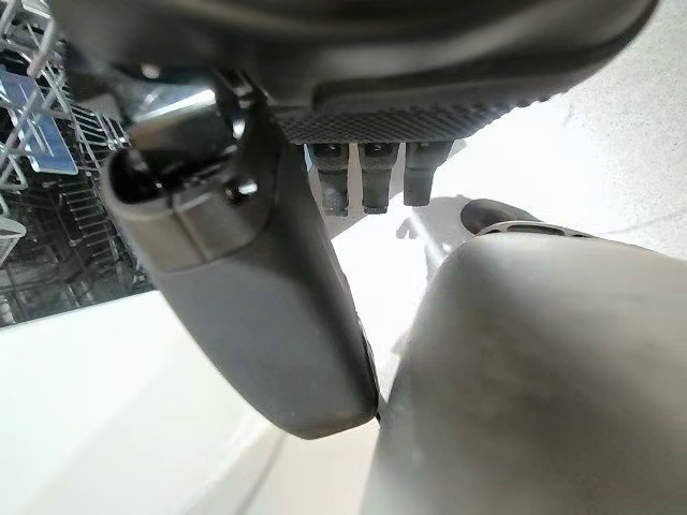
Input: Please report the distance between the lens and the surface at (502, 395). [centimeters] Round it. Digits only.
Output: 7
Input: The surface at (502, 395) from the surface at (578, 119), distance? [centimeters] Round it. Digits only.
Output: 64
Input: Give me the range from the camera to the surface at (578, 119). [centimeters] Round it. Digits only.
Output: 54
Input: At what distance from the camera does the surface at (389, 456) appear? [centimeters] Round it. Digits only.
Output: 7
